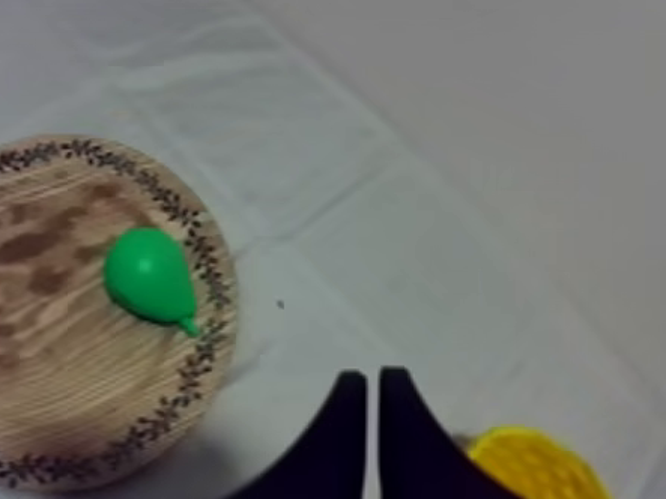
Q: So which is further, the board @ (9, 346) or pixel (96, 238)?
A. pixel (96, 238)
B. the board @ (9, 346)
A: A.
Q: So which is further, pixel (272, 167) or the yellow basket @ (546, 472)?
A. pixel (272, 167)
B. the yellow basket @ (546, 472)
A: A.
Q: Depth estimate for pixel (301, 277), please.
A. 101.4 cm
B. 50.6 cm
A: B.
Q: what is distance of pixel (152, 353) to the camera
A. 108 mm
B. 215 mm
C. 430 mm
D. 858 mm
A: C.
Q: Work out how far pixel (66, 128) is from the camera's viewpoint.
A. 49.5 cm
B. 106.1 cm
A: A.
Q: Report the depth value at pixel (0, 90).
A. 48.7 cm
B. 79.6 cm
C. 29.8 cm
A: A.
